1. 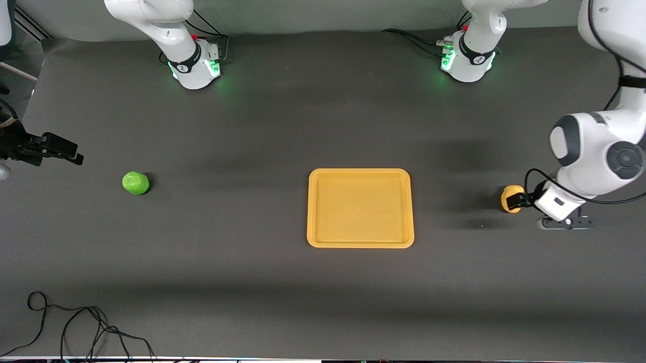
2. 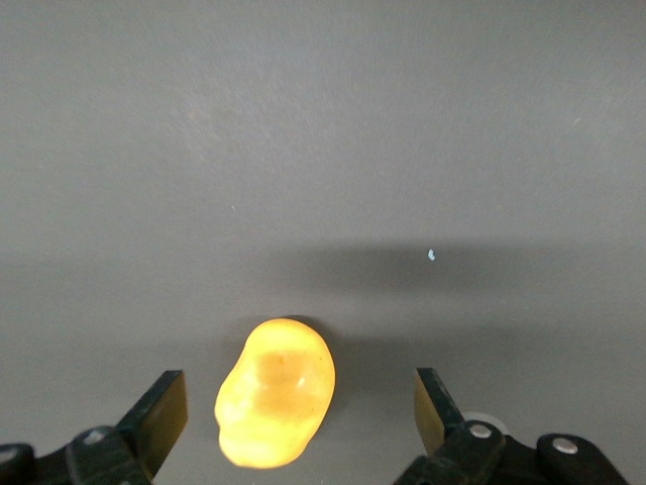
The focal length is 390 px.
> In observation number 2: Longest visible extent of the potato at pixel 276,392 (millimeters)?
92 mm
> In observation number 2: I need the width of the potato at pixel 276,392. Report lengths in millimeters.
61 mm
